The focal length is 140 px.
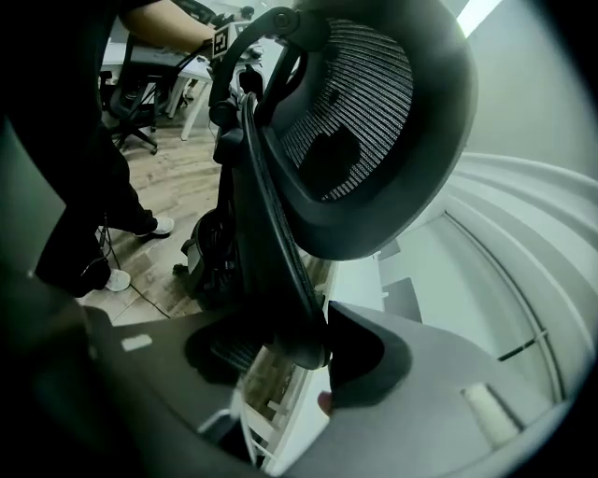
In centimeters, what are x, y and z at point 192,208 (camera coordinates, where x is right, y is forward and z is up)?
(-85.8, 96.1, 20.7)

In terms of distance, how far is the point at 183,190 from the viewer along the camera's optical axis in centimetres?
95.7

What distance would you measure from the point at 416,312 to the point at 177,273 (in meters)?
1.513

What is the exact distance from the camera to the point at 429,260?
1.105m

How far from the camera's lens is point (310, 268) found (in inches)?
69.25

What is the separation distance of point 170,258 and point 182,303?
0.299 m

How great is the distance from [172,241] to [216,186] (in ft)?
2.309

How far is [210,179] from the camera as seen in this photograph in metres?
1.218

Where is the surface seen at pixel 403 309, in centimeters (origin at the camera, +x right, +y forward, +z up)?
(68.0, 74.3, -49.3)

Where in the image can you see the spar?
(271, 244)

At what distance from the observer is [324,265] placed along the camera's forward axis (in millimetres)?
1998

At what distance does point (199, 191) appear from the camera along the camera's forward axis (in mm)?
1072

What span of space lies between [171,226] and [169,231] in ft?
0.118

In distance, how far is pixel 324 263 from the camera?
2020 millimetres

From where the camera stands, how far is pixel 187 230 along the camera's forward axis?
2.855 feet
